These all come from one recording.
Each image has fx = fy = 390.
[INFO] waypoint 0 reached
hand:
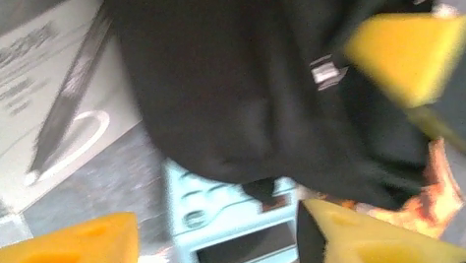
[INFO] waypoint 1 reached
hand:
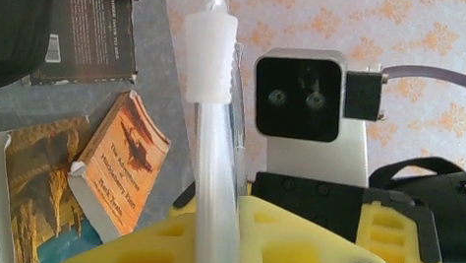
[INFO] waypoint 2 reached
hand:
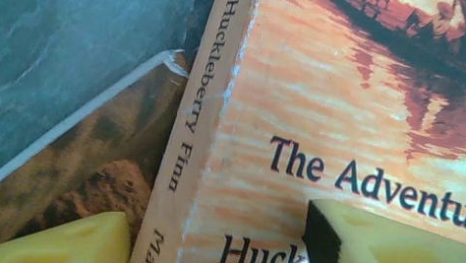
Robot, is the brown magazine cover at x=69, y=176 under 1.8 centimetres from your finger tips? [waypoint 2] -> No.
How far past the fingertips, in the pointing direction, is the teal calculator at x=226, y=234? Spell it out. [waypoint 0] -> Fourteen centimetres.
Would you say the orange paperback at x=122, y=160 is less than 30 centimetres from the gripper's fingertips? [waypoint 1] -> No.
